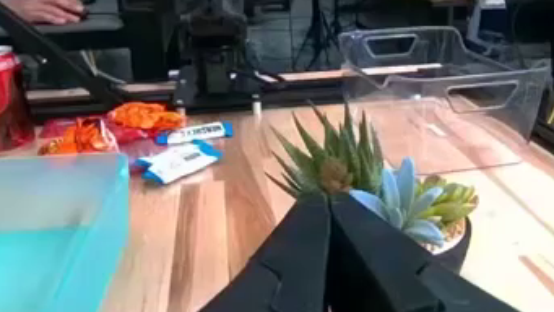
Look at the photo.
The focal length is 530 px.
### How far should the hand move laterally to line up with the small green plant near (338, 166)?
1.0 in right

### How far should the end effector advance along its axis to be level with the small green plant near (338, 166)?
8.3 in

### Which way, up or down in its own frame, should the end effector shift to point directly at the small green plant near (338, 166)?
down

